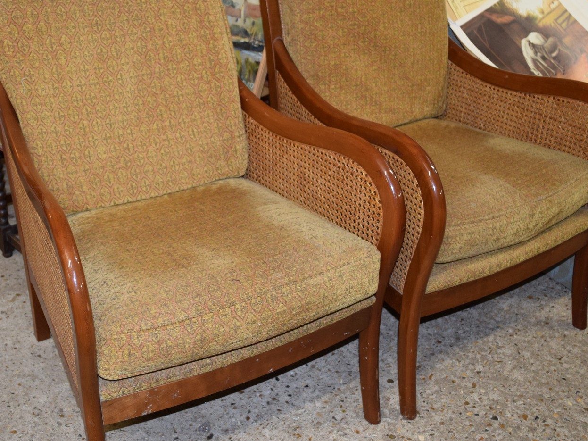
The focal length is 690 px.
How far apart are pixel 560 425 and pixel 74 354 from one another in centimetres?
111

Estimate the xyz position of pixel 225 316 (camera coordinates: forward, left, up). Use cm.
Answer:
(121, 12, -17)

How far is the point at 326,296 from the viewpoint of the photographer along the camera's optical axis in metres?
1.31

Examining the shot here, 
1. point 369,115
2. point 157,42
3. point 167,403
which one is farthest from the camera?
point 369,115

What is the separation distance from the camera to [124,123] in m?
1.49

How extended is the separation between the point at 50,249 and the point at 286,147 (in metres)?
0.60

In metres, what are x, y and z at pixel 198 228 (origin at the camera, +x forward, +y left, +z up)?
(1.42, 0.20, -0.02)

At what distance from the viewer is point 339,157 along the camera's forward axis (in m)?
1.45

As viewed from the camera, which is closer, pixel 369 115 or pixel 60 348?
pixel 60 348

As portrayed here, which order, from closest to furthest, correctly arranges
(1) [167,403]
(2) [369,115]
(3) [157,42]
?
(1) [167,403] < (3) [157,42] < (2) [369,115]

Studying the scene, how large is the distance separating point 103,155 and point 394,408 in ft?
2.95

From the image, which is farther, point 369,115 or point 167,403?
point 369,115

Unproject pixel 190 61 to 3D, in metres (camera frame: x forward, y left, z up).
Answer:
(1.56, 0.24, 0.36)

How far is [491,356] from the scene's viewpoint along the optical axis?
6.08 feet

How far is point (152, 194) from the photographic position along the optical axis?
1556 mm

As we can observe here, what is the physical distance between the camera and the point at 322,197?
152cm

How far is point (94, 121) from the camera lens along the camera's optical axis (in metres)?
1.46

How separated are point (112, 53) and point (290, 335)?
0.71m

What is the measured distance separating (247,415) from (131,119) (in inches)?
29.1

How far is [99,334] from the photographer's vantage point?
1143 mm

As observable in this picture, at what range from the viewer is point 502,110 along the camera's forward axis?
1949mm

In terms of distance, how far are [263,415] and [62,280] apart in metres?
0.69

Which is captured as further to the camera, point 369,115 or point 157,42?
point 369,115
